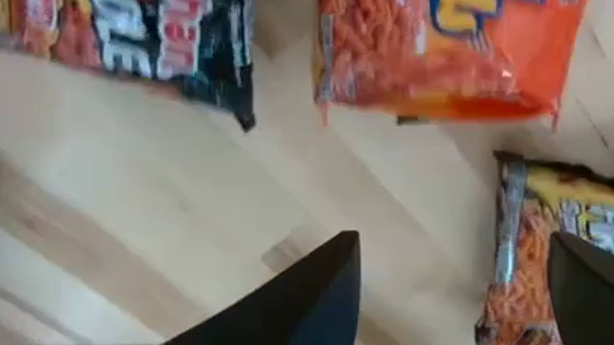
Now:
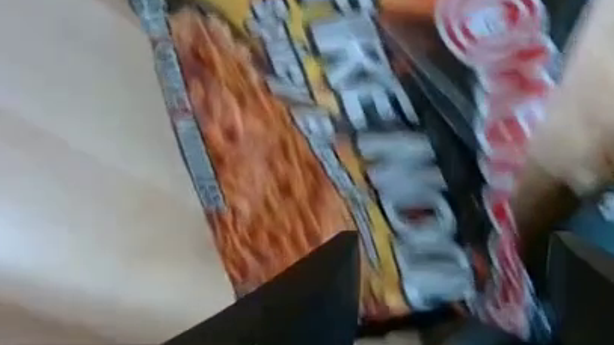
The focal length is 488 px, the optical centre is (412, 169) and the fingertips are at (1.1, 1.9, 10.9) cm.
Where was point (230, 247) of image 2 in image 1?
[498, 303]
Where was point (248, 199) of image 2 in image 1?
[524, 286]
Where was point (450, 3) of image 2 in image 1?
out of view
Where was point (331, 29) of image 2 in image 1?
[600, 227]
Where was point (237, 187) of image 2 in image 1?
[521, 279]
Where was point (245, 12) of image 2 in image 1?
[557, 205]
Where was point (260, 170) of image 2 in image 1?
[538, 276]
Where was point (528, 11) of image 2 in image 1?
out of view
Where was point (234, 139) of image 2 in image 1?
[531, 258]
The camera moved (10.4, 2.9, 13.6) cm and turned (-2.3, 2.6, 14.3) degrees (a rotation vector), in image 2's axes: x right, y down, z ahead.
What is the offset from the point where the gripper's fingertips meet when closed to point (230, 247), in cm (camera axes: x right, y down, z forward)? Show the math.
In image 1: (498, 303)
Lens distortion: small
Corrected for the turn = (498, 303) rotated by (2.3, -2.6, -14.3) degrees = (502, 259)
Shift in x = 502 - 230 = 272 px
Pixels from centre = 502 - 412 = 90 px
Depth = (focal length * move right - pixels from centre * move ahead) / shift = (488 * 10.4 - 90 * 13.6) / 272 = (5075.2 - 1224) / 272 = 3851.2 / 272 = 14.2 cm
Right of the camera = (x - centre x) * depth / focal length = (230 - 412) * 14.2 / 488 = -5.3 cm
Down from the camera = (y - centre y) * depth / focal length = (247 - 169) * 14.2 / 488 = 2.3 cm
From the fingertips = (right, down, depth) - fingertips = (-5.3, 2.3, 14.2) - (1.1, 1.9, 10.9) = (-6.4, 0.4, 3.3) cm
If I closed now, would that point be between the fingertips? no
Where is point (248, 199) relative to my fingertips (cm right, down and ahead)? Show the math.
In image 1: (524, 286)
Lens distortion: small
Corrected for the turn = (524, 286) rotated by (2.3, -2.6, -14.3) degrees = (523, 237)
Shift in x = 523 - 248 = 275 px
Pixels from centre = 523 - 412 = 111 px
Depth = (focal length * move right - pixels from centre * move ahead) / shift = (488 * 10.4 - 111 * 13.6) / 275 = (5075.2 - 1509.6) / 275 = 3565.6 / 275 = 13.0 cm
Right of the camera = (x - centre x) * depth / focal length = (248 - 412) * 13.0 / 488 = -4.4 cm
Down from the camera = (y - centre y) * depth / focal length = (199 - 169) * 13.0 / 488 = 0.8 cm
From the fingertips = (right, down, depth) - fingertips = (-4.4, 0.8, 13.0) - (1.1, 1.9, 10.9) = (-5.5, -1.1, 2.1) cm
If I closed now, would that point be between the fingertips? no
